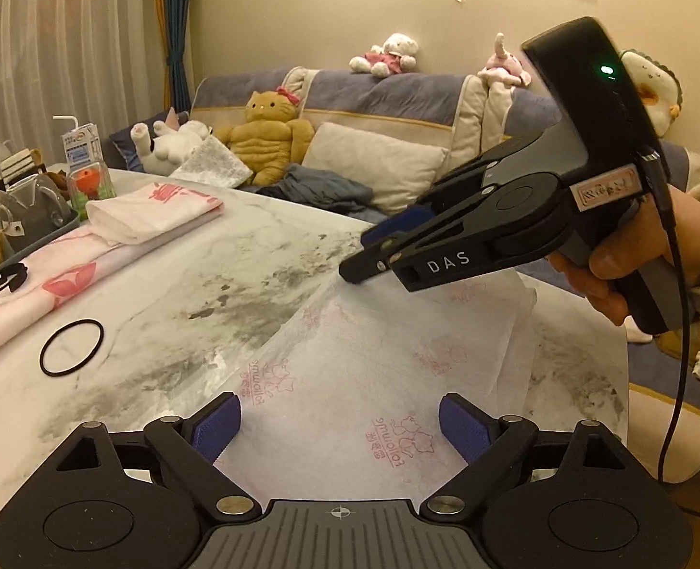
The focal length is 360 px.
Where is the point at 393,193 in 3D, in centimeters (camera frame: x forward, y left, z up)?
(112.8, -13.9, 29.2)

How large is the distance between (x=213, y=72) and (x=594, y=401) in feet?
7.737

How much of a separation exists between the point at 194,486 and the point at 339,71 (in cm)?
159.5

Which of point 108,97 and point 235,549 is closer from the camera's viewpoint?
point 235,549

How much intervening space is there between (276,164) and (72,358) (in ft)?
4.327

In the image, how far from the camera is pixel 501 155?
18.9cm

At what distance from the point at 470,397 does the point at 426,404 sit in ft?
0.071

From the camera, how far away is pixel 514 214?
124 mm

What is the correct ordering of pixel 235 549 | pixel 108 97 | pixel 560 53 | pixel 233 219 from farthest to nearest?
pixel 108 97 → pixel 233 219 → pixel 560 53 → pixel 235 549

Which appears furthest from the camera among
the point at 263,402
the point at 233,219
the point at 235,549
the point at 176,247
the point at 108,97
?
the point at 108,97

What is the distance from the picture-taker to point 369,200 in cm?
113.5

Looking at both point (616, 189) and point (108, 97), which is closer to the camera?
point (616, 189)

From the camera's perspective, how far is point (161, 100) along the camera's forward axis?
187.2 centimetres

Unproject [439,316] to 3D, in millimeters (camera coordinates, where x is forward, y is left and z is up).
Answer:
(202, -51, -18)

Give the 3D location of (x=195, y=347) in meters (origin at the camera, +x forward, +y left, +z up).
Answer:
(0.191, 0.089, -0.035)

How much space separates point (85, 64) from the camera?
1.319 metres

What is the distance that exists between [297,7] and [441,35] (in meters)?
0.757

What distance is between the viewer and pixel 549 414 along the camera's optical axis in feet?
0.506

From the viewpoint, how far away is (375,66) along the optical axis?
4.046 feet

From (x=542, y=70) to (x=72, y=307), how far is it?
32.2 centimetres

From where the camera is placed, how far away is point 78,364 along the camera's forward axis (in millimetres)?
170

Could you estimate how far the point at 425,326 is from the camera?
194 mm

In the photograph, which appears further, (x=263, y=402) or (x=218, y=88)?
(x=218, y=88)
